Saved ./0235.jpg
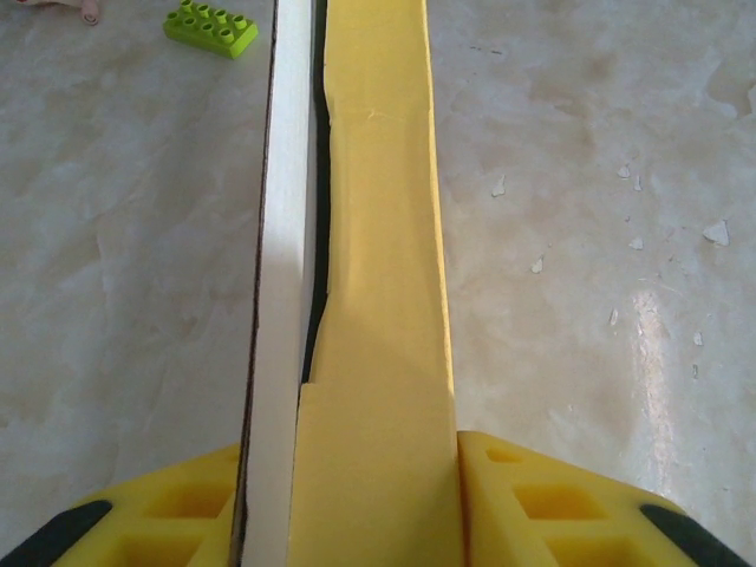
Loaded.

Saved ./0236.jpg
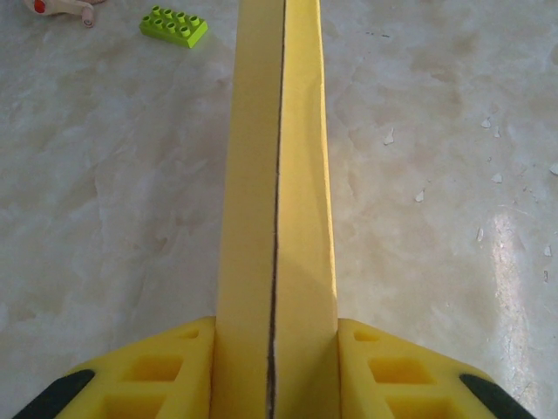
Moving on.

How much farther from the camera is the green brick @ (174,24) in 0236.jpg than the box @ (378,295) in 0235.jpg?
23.6 cm

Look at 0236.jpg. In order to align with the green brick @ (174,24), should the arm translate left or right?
Left

